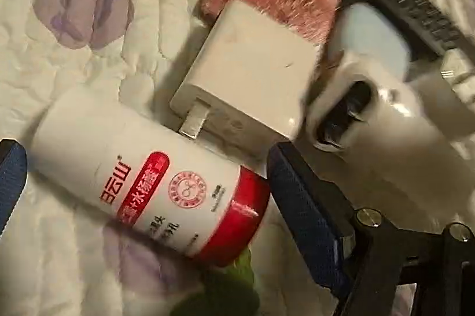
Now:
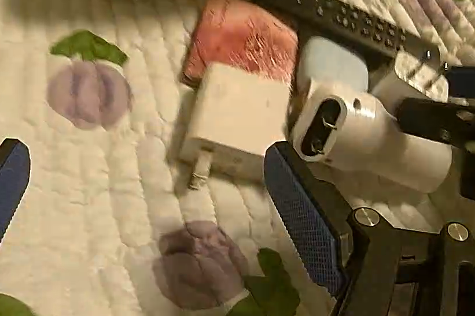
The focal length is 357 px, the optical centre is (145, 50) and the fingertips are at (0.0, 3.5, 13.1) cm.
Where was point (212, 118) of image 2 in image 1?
[219, 66]
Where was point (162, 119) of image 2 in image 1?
[161, 54]
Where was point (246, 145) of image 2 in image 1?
[251, 109]
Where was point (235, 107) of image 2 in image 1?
[249, 60]
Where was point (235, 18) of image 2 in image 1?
out of view
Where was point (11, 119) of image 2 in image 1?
out of view
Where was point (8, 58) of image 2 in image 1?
out of view
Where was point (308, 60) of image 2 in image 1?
[346, 28]
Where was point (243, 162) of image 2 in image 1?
[243, 128]
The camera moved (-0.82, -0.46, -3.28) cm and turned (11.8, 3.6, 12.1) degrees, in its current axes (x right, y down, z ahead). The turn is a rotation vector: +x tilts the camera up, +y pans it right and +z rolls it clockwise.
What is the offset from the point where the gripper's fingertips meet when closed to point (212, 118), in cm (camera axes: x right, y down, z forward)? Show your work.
In image 1: (219, 66)
Lens distortion: small
With the camera's turn undone = (219, 66) rotated by (-11.8, -3.6, -12.1) degrees = (207, 126)
Shift in y = 126 − 118 = 8 px, too small to triangulate
Depth ≈ 16.7 cm
Right of the camera = (x − centre x) × depth ÷ focal length = (212 − 145) × 16.7 ÷ 357 = 3.1 cm
Down from the camera = (y − centre y) × depth ÷ focal length = (118 − 50) × 16.7 ÷ 357 = 3.2 cm
Offset = (right, down, depth) − fingertips = (3.1, 3.2, 16.7) − (0.0, 3.5, 13.1) = (3.1, -0.3, 3.6) cm
Between the fingers? no
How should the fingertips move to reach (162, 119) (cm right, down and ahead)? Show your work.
In image 1: (161, 54)
Lens distortion: small
With the camera's turn undone = (161, 54) rotated by (-11.8, -3.6, -12.1) degrees = (147, 127)
Shift in x = 147 − 162 = -15 px
Pixels from centre = 147 − 145 = 2 px
Depth = (focal length × move right − pixels from centre × move ahead) ÷ shift = (357 × (-0.82) − 2 × (-3.28)) ÷ (-15) = (-292.74 − (-6.56)) ÷ (-15) = -286.18 ÷ (-15) = 19.1 cm
Right of the camera = (x − centre x) × depth ÷ focal length = (162 − 145) × 19.1 ÷ 357 = 0.9 cm
Down from the camera = (y − centre y) × depth ÷ focal length = (119 − 50) × 19.1 ÷ 357 = 3.7 cm
Offset = (right, down, depth) − fingertips = (0.9, 3.7, 19.1) − (0.0, 3.5, 13.1) = (0.9, 0.2, 6.0) cm
Between the fingers? no
